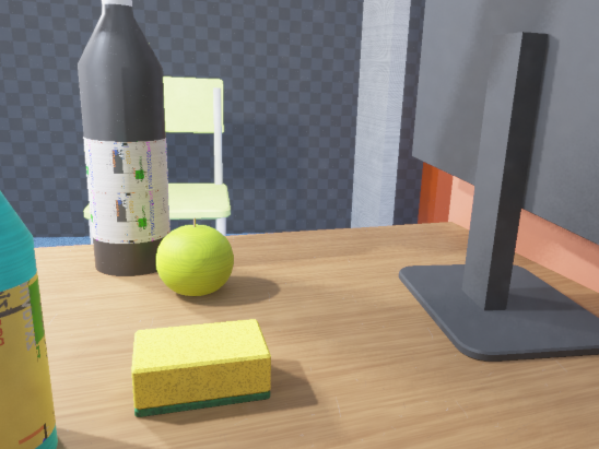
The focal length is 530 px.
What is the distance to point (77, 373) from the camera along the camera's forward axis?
434 mm

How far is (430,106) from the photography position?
0.746 m

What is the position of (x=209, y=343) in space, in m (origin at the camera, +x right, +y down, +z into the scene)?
(-0.067, 0.090, 0.406)

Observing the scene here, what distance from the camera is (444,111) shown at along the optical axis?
2.285ft

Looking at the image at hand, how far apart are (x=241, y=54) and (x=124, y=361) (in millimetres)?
2523

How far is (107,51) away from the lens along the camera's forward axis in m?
0.570

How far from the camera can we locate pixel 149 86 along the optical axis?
23.24 inches

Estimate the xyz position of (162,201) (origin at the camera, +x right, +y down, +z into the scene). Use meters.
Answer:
(-0.159, -0.027, 0.636)

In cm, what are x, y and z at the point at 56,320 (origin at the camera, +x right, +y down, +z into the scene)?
(-22.9, 9.1, 52.1)

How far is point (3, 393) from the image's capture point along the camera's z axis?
306 mm

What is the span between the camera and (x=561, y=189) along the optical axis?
1.466 ft

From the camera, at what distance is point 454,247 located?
0.766 metres

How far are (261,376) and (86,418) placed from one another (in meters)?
0.122

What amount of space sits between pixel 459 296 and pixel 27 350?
1.364ft

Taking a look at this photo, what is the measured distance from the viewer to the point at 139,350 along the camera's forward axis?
395mm

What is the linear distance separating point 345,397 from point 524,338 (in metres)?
0.190
